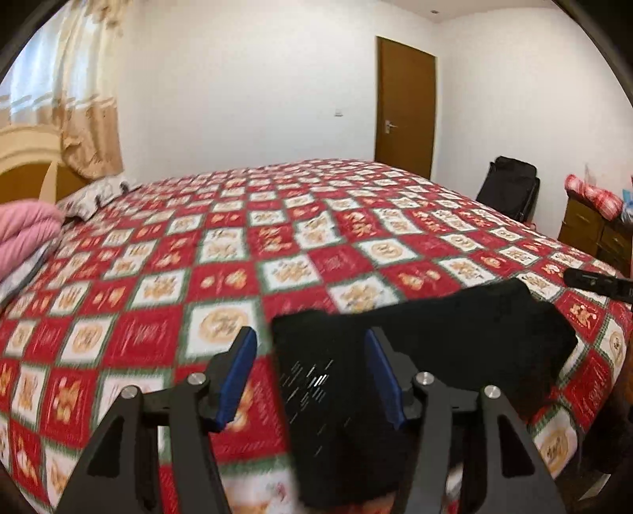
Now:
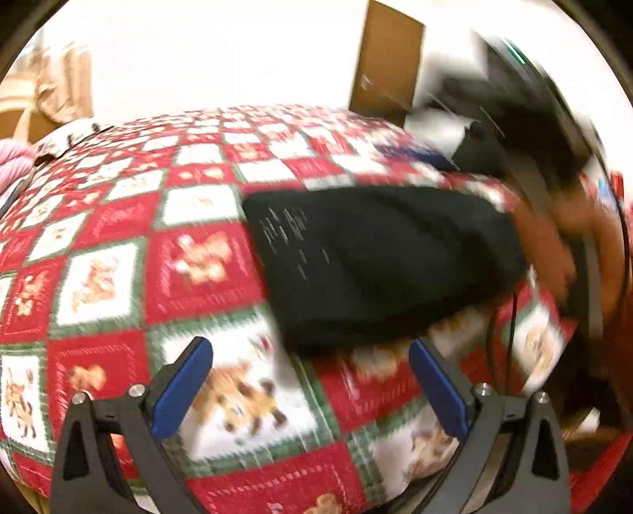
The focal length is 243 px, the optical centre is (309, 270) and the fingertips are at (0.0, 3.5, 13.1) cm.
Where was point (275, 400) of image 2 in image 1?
out of view
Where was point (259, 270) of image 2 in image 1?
[281, 419]
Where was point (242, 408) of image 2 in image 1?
out of view
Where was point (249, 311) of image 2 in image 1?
[269, 462]
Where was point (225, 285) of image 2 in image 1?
[247, 434]
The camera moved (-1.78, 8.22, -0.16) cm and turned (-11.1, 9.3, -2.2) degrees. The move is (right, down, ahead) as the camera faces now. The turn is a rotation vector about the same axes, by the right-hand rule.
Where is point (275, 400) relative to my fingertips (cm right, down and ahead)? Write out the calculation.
Same point in image 1: out of view, so can't triangulate
Depth ~ 11.8 cm
Right of the camera ~ -1.9 cm
Down from the camera ~ 7.1 cm
From the fingertips = (right, down, depth) - fingertips = (-1.9, 7.1, 11.8) - (0.0, 3.5, 13.1) = (-1.9, 3.6, -1.3) cm
Between the fingers? no
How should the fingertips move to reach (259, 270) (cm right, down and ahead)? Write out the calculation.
Same point in image 1: (281, 419)
Lens distortion: too large to triangulate
Depth ~ 17.6 cm
Right of the camera = (x - centre x) * depth / focal length = (259 - 309) * 17.6 / 243 = -3.6 cm
Down from the camera = (y - centre y) * depth / focal length = (270 - 270) * 17.6 / 243 = 0.0 cm
From the fingertips = (right, down, depth) - fingertips = (-3.6, 0.0, 17.6) - (0.0, 3.5, 13.1) = (-3.6, -3.5, 4.5) cm
Between the fingers? no
